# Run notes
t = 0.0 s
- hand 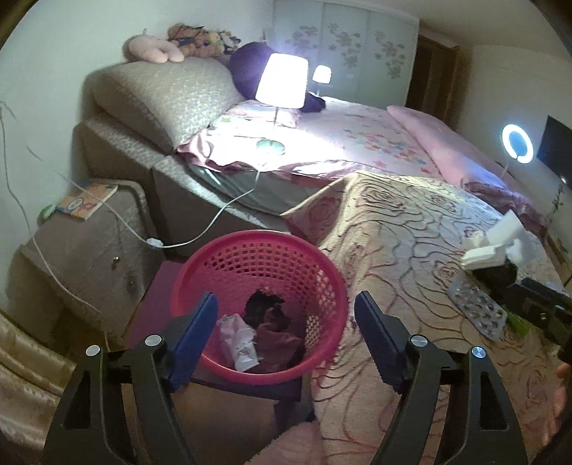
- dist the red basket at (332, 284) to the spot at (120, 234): 673 millimetres
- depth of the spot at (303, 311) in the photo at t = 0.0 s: 344 millimetres
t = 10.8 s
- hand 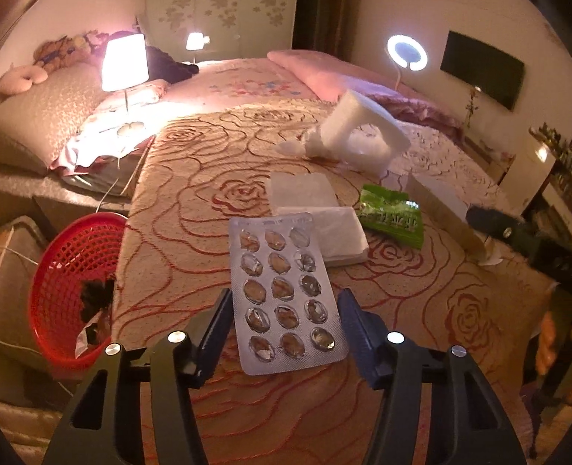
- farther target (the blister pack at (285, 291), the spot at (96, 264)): The spot at (96, 264)
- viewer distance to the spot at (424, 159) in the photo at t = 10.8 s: 293 millimetres
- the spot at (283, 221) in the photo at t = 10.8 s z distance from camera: 152 millimetres
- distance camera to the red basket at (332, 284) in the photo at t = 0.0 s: 278 millimetres
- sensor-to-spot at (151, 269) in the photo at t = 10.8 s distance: 132 millimetres
